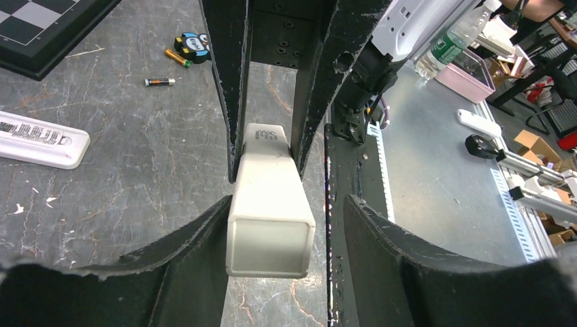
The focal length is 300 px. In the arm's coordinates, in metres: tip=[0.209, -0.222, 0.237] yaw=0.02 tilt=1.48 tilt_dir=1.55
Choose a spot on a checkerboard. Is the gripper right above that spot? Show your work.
Checkerboard: at (28, 16)
Spot straight below the gripper: (213, 288)
Error right in the picture ~ -0.272 m
Error up in the picture ~ 0.286 m
Picture right, in the arm's axes = (cos(yaw), sin(yaw)) = (cos(0.02), sin(0.02)) = (1.000, 0.020)
Picture up, in the arm's axes = (-sin(yaw), cos(yaw)) = (-0.020, 1.000)
Move = error right * picture right + error up * picture up = -0.272 * (1.000, 0.020) + 0.286 * (-0.020, 1.000) = (-0.278, 0.281) m
Goal = tip + move = (0.209, -0.222) + (-0.278, 0.281) = (-0.069, 0.059) m
Length of the move = sqrt((-0.278)**2 + 0.281**2) = 0.395 m
Lined up (within 0.02 m)? 0.395 >= 0.02, so no
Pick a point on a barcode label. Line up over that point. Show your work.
Barcode label: at (28, 133)
Spot straight below the gripper: (213, 288)
Error right in the picture ~ -0.215 m
Error up in the picture ~ 0.132 m
Picture right, in the arm's axes = (cos(yaw), sin(yaw)) = (cos(0.02), sin(0.02)) = (1.000, 0.020)
Picture up, in the arm's axes = (-sin(yaw), cos(yaw)) = (-0.020, 1.000)
Move = error right * picture right + error up * picture up = -0.215 * (1.000, 0.020) + 0.132 * (-0.020, 1.000) = (-0.218, 0.128) m
Goal = tip + move = (0.209, -0.222) + (-0.218, 0.128) = (-0.009, -0.094) m
Length of the move = sqrt((-0.218)**2 + 0.128**2) = 0.253 m
Lined up already (within 0.02 m)? 0.253 >= 0.02, so no
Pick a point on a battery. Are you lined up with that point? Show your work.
Battery: at (151, 82)
Spot straight below the gripper: (213, 288)
Error right in the picture ~ -0.130 m
Error up in the picture ~ 0.270 m
Picture right, in the arm's axes = (cos(yaw), sin(yaw)) = (cos(0.02), sin(0.02)) = (1.000, 0.020)
Picture up, in the arm's axes = (-sin(yaw), cos(yaw)) = (-0.020, 1.000)
Move = error right * picture right + error up * picture up = -0.130 * (1.000, 0.020) + 0.270 * (-0.020, 1.000) = (-0.135, 0.267) m
Goal = tip + move = (0.209, -0.222) + (-0.135, 0.267) = (0.074, 0.045) m
Length of the move = sqrt((-0.135)**2 + 0.267**2) = 0.299 m
Lined up (within 0.02 m)? 0.299 >= 0.02, so no
